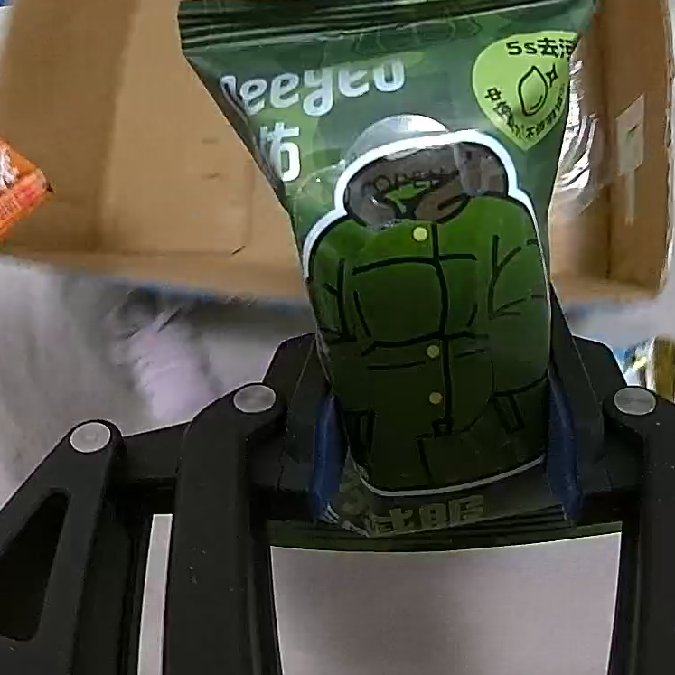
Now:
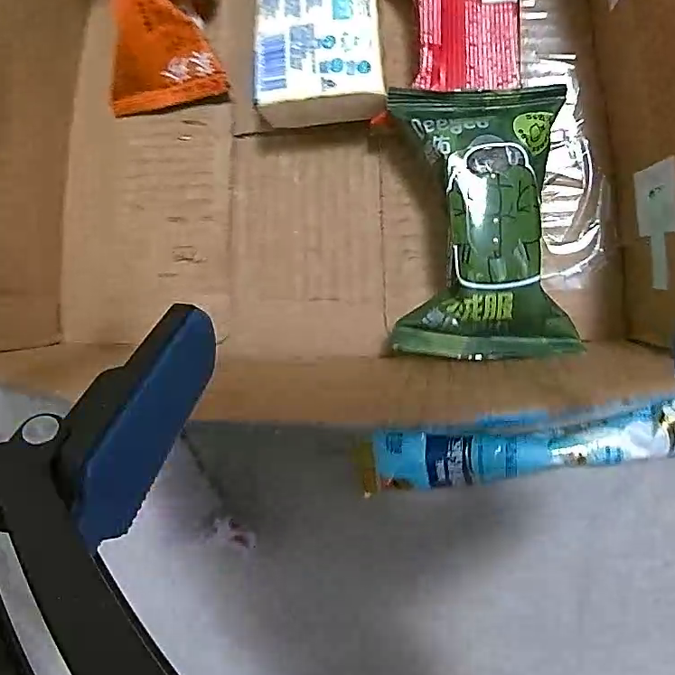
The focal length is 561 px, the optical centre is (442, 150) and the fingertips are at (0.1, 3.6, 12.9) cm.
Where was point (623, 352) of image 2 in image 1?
[601, 287]
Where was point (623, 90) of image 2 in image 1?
[614, 39]
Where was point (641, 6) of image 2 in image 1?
out of view
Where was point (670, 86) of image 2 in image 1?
[644, 29]
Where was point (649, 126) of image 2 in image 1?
[629, 69]
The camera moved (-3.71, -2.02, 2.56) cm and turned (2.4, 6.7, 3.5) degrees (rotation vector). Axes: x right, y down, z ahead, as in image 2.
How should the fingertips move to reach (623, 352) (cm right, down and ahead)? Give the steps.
Same point in image 1: (601, 287)
Lens distortion: too large to triangulate
Estimated depth ~ 23.6 cm
Right of the camera ~ 8.3 cm
Down from the camera ~ 9.3 cm
Offset = (right, down, depth) - fingertips = (8.3, 9.3, 23.6) - (0.1, 3.6, 12.9) = (8.2, 5.7, 10.7) cm
Would the fingertips close on that exact spot? no
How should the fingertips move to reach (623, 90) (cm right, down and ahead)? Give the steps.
Same point in image 1: (614, 39)
Lens distortion: small
With the camera's turn undone = (614, 39) rotated by (-2.4, -6.7, -3.5) degrees = (537, 58)
Disparity in x = 537 - 623 = -86 px
Pixels from centre = 537 - 442 = 95 px
Depth = (focal length * move right - pixels from centre * move ahead) / disparity = (561 * (-3.71) - 95 * 2.56) / (-86) = (-2081.31 - 243.2) / (-86) = -2324.51 / (-86) = 27.0 cm
Right of the camera ~ 9.1 cm
Down from the camera ~ -3.0 cm
Offset = (right, down, depth) - fingertips = (9.1, -3.0, 27.0) - (0.1, 3.6, 12.9) = (9.0, -6.6, 14.1) cm
Would the fingertips close on that exact spot? no
